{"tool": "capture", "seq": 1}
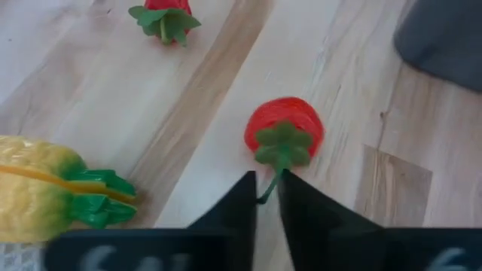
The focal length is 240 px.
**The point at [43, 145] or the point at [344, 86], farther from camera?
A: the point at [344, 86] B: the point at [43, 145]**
A

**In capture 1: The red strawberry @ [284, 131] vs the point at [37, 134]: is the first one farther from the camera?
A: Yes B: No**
B

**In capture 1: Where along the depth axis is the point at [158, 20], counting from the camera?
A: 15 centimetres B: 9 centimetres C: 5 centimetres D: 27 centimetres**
A

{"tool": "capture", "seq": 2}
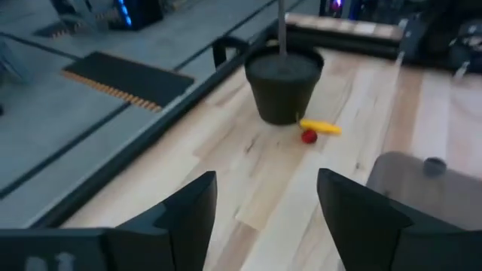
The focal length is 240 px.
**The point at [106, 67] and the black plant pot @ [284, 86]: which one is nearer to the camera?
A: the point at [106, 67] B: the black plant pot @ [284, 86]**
B

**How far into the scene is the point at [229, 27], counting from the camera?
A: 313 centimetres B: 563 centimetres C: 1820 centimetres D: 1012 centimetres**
A

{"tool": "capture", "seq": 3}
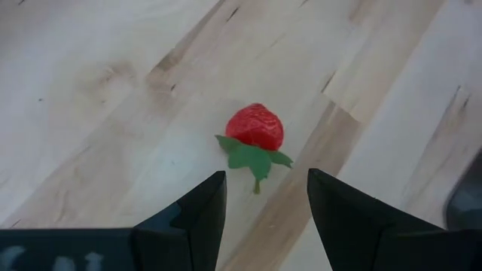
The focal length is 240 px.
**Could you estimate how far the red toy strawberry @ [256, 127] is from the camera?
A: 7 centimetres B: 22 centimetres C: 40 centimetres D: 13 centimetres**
D

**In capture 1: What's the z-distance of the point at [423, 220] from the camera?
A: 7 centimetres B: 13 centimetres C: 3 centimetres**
B

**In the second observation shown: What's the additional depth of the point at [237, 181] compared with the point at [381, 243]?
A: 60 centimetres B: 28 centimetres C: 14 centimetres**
B

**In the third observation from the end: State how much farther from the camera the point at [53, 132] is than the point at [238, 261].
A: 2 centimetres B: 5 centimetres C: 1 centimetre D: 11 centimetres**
D

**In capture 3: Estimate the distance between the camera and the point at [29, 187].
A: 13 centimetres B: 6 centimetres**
A

